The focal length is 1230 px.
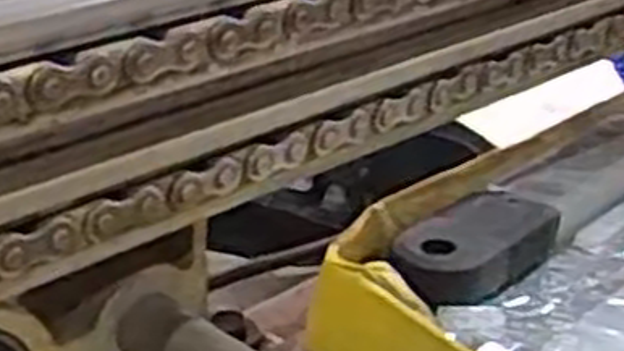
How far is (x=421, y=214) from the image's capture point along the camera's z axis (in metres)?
0.323

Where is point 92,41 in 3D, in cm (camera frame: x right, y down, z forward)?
(-3.8, -2.3, 22.0)

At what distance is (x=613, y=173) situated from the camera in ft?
1.146

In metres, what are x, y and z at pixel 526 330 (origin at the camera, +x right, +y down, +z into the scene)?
(0.052, 0.037, 0.293)

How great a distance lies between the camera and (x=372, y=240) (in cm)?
30.7

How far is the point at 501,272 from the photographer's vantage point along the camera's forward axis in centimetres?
30.2

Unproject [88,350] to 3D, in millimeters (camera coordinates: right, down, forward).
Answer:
(-47, 37, 262)

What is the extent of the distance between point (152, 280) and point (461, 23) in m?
0.095

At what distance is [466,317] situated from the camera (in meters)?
0.288

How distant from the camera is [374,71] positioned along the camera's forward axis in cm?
27.7

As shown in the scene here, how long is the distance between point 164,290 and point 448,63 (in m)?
0.086

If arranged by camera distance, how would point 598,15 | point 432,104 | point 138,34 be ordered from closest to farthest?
point 138,34, point 432,104, point 598,15

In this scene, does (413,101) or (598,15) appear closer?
(413,101)

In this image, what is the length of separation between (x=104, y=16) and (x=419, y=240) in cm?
10.7

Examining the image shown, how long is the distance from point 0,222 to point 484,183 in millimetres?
155

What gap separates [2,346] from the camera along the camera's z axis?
0.803 feet

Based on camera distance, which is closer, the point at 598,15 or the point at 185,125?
the point at 185,125

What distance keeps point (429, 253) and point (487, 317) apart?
0.021 meters

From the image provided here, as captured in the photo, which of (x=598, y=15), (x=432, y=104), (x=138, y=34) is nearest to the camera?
(x=138, y=34)

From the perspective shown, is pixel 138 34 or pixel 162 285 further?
pixel 162 285

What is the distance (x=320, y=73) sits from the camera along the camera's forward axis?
26.3cm

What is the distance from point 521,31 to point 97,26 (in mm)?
130

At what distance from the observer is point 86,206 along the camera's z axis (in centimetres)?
23.0
